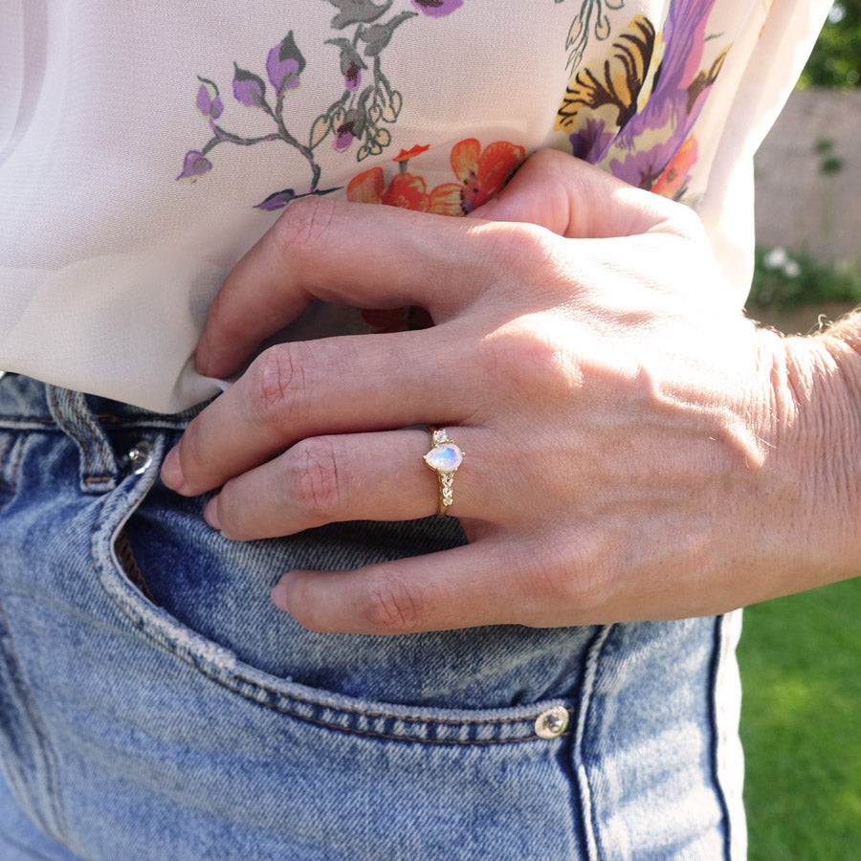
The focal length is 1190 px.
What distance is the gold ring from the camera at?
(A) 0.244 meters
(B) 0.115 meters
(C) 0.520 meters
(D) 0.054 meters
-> A
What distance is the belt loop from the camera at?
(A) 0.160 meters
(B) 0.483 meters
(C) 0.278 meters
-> C
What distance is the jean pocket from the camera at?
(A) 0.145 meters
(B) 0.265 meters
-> B
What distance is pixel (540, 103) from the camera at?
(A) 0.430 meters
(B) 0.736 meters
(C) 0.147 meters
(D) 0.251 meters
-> D
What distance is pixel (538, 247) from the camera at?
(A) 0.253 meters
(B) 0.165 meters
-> A
